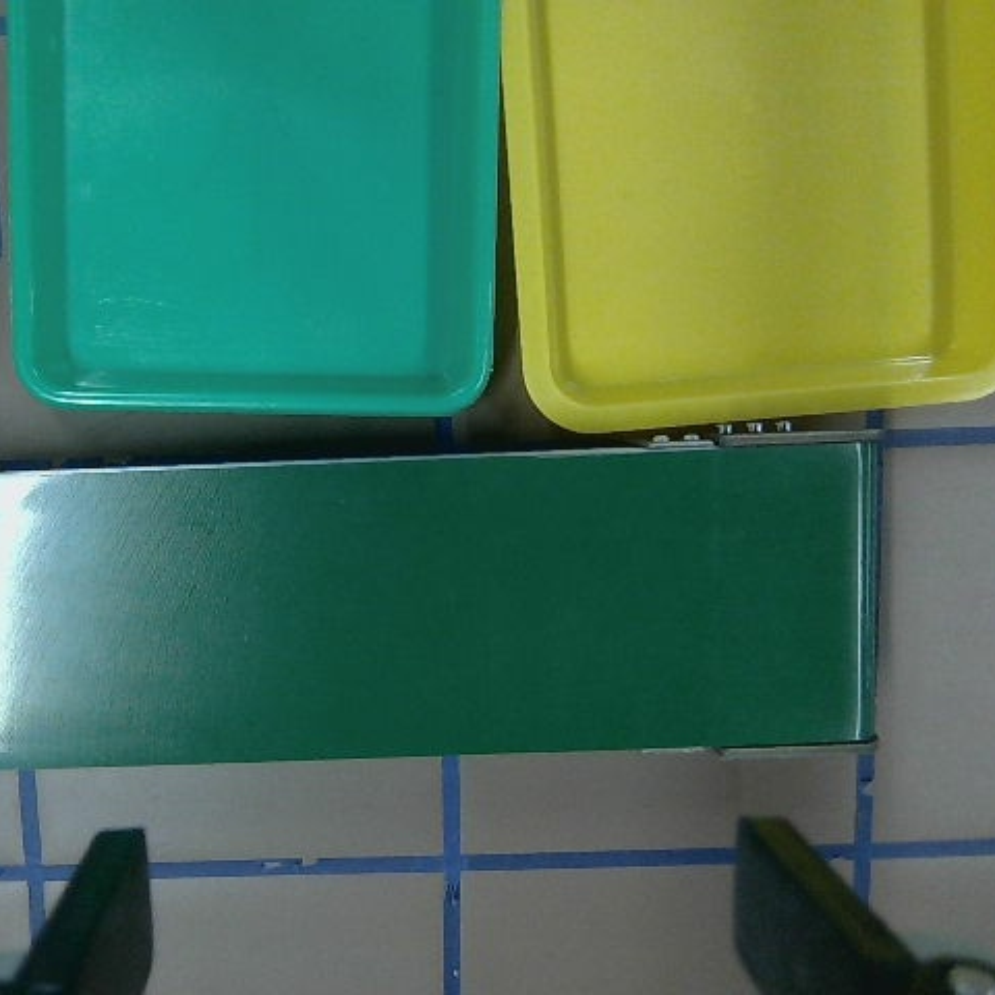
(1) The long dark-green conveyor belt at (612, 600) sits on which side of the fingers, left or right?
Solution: right
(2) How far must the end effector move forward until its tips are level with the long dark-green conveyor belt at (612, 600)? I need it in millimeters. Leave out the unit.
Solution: 311
